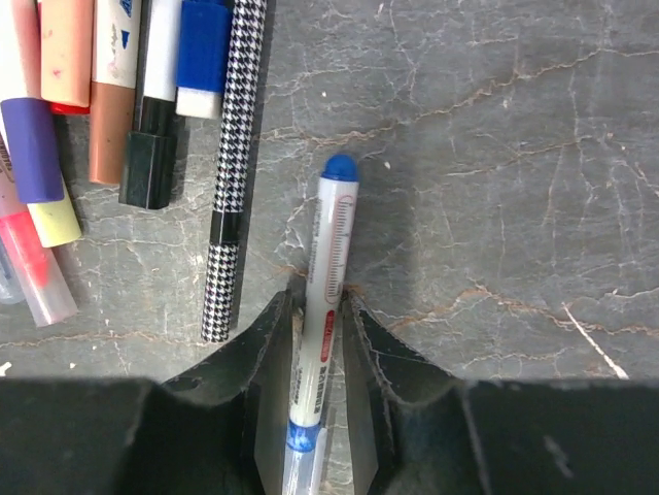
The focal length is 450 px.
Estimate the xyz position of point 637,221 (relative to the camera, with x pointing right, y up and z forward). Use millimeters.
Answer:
(98, 8, 142)

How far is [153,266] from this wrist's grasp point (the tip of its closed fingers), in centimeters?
5.8

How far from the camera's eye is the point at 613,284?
147 millimetres

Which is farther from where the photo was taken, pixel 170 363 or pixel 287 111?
pixel 170 363

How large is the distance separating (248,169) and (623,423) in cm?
12.6

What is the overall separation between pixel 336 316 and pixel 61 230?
0.095m

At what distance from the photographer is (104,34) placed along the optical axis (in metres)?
0.124

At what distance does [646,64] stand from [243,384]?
143mm

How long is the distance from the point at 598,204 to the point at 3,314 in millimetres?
211

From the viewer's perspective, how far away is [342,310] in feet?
0.478

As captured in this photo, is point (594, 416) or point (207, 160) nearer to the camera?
point (594, 416)

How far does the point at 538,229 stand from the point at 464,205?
2.5 cm

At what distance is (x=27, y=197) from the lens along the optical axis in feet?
0.429

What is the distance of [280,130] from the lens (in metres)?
0.140

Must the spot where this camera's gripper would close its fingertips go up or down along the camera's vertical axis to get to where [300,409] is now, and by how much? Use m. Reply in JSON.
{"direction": "down", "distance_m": 0.038}

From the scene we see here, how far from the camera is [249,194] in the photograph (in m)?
0.146

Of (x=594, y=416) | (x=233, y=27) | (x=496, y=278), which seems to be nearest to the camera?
(x=594, y=416)

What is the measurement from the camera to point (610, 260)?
14.5 cm

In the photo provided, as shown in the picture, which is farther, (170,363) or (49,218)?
(170,363)

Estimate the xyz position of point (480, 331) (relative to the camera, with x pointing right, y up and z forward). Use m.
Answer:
(0.052, -0.029, 0.154)

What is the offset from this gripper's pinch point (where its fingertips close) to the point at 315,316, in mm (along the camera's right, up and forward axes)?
(0, -5, -6)

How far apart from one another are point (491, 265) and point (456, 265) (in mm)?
11

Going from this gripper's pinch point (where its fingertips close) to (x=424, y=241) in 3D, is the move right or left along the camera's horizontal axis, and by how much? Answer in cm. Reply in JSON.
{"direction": "right", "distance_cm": 3.5}

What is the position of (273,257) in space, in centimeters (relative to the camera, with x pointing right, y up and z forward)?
(-1.9, -0.3, 15.1)

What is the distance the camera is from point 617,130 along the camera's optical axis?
0.135 metres

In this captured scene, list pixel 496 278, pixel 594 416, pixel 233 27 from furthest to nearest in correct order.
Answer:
pixel 496 278
pixel 233 27
pixel 594 416

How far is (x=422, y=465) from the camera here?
4.5cm
